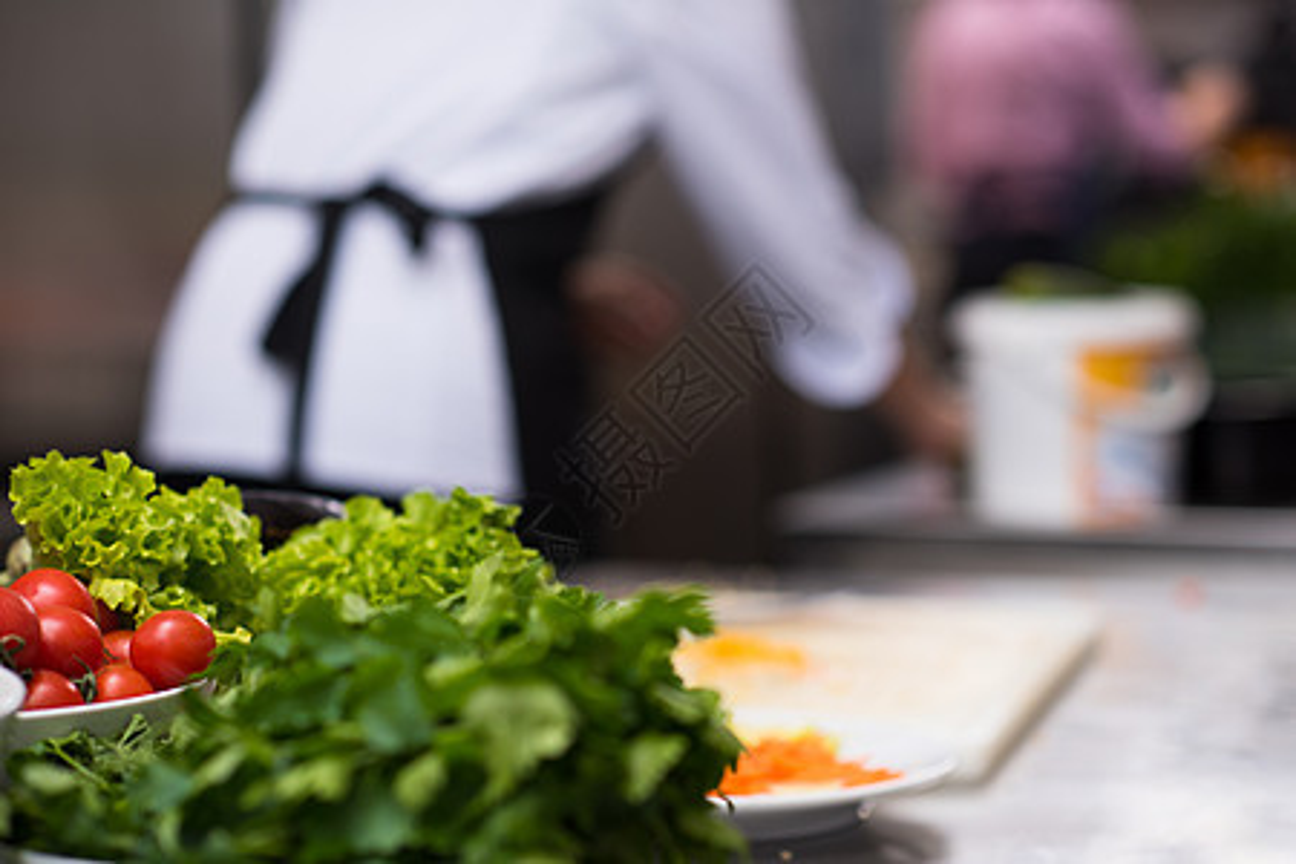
Could you tell me how long the red cherry tomato located at column 56, row 591 is in the real world?

5 cm

checking depth order, the red cherry tomato located at column 56, row 591 or the white plastic bucket nearer the camera?

The red cherry tomato

From where this photo was taken, how far away is the black apron?

255 cm

closer to camera: the white cutting board or the white plate located at column 836, row 799?

The white plate

